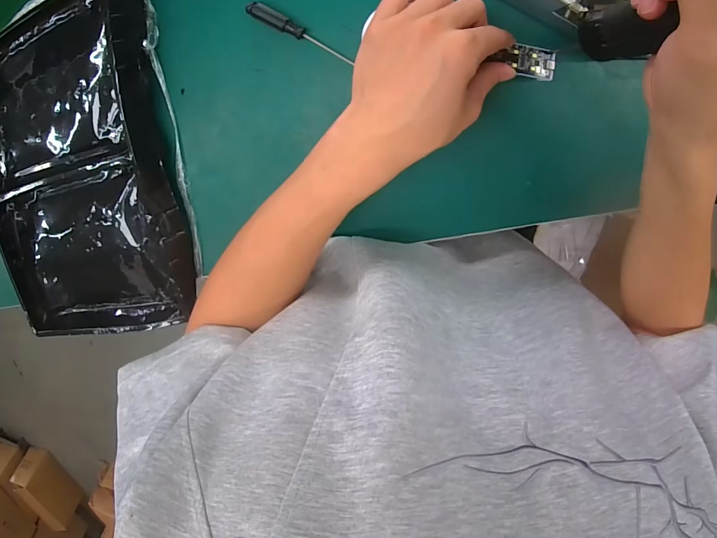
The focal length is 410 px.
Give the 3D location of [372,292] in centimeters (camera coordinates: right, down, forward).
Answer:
(1.0, 1.6, 28.3)

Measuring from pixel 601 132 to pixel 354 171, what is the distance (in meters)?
0.237

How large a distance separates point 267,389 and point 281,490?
7.5 cm

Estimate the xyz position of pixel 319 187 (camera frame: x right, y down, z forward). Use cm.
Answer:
(-2.7, -5.3, 26.6)

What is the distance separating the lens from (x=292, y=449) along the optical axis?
0.654 ft

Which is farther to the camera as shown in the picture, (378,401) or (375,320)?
(375,320)

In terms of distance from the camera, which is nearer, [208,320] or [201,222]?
[208,320]

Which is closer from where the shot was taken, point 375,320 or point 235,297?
point 375,320

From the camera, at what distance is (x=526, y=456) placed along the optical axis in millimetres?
191

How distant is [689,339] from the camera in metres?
0.235

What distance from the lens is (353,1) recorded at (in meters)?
0.295

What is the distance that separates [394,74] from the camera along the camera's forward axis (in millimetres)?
226

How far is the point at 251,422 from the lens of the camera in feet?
0.740

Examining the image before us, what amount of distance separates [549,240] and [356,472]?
1.087 m

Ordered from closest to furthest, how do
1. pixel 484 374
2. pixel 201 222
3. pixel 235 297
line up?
pixel 484 374 → pixel 235 297 → pixel 201 222

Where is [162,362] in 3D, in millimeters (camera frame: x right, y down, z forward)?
(-165, 78, 305)

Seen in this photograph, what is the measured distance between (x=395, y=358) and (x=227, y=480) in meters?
0.121

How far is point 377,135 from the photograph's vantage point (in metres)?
0.240

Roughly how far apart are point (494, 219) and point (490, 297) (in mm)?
80

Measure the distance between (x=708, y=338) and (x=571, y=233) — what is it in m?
0.902

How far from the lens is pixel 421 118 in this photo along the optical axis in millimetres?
231

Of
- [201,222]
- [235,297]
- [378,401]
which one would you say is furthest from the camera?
[201,222]

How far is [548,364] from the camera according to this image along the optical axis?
0.816 ft
